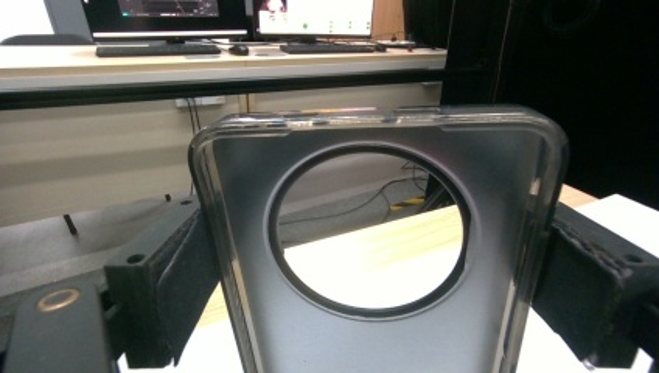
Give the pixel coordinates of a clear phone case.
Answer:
(373, 257)

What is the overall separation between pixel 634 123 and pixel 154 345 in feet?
4.941

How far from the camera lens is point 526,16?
4.154ft

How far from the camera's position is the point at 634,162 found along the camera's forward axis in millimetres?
1133

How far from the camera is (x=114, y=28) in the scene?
50.87 inches

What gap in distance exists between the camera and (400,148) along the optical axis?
0.241ft

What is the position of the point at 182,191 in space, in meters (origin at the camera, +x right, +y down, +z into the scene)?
(-0.586, 0.022, 1.337)

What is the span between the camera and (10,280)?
1.269m

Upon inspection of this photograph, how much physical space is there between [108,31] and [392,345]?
1.612 meters

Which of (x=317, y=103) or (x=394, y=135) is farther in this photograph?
(x=317, y=103)

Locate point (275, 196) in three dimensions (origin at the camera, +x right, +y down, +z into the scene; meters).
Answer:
(-0.013, 0.002, 0.079)

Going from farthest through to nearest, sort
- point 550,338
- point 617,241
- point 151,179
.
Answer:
point 151,179 → point 550,338 → point 617,241

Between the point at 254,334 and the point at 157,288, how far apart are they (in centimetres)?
3.6

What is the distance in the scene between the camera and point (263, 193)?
7.8cm

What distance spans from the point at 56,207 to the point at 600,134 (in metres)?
1.936

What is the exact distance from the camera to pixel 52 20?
289.3cm

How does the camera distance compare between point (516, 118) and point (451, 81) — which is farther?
point (451, 81)

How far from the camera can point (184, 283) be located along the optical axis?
7.3 cm
